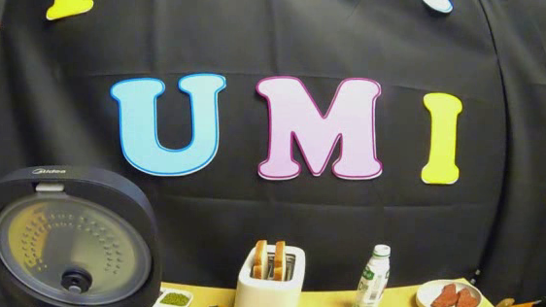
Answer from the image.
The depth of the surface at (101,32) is 78 cm.
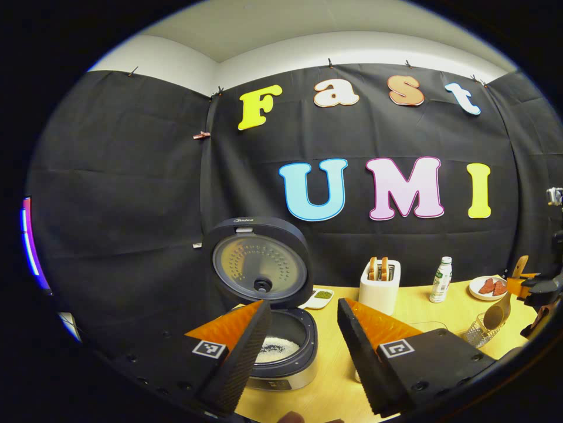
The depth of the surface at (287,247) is 34 cm.
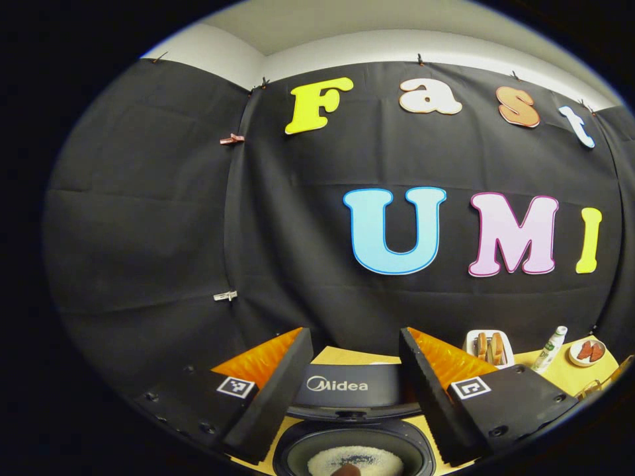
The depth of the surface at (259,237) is 83 cm.
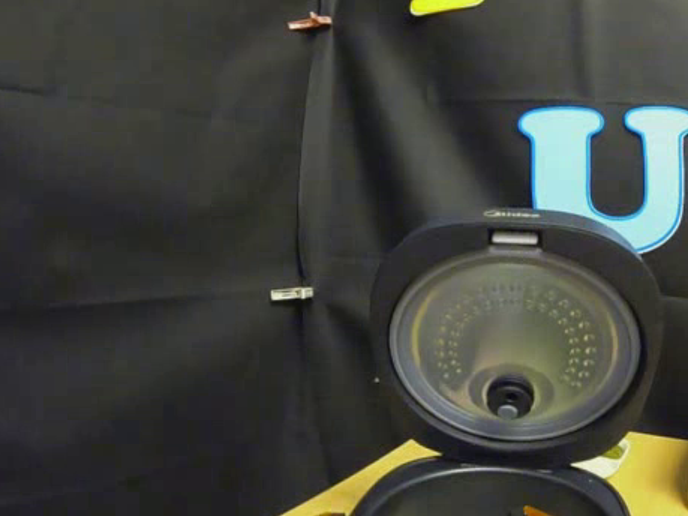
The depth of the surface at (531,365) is 37 cm.
